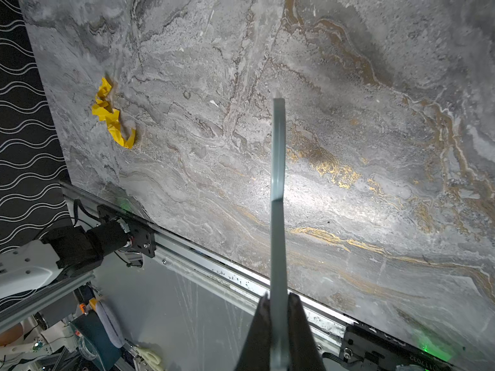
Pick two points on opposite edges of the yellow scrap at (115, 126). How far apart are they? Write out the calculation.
Actual size ≈ 11.8 cm
Edges: (97, 92), (127, 148)
Size in pixels = √((127 - 97)² + (148 - 92)²) = 64 px
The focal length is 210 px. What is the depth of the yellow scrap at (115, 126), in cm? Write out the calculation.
Distance from the camera = focal length × actual size / size in pixels = 210 × 11.8 / 64 = 38.7 cm
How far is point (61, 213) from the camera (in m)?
0.635
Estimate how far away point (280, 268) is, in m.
0.096
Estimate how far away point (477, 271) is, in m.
0.210
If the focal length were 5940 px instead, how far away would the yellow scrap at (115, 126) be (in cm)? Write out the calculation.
Distance from the camera = focal length × actual size / size in pixels = 5940 × 11.8 / 64 = 1095.2 cm
